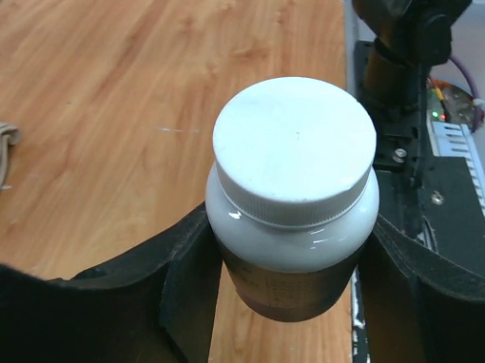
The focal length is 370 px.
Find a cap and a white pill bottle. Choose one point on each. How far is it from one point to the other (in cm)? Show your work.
Cap: at (295, 140), depth ≈ 8.4 cm
White pill bottle: at (293, 188), depth ≈ 7.7 cm
Offset in the image plane ≈ 1.0 cm
Depth offset = 8.4 − 7.7 = 0.7 cm
Total distance = √(offset in the image plane² + depth offset²) = √(1.0² + 0.7²) = 1.2 cm
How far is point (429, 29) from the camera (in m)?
0.289
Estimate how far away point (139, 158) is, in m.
0.331
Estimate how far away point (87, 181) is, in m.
0.312
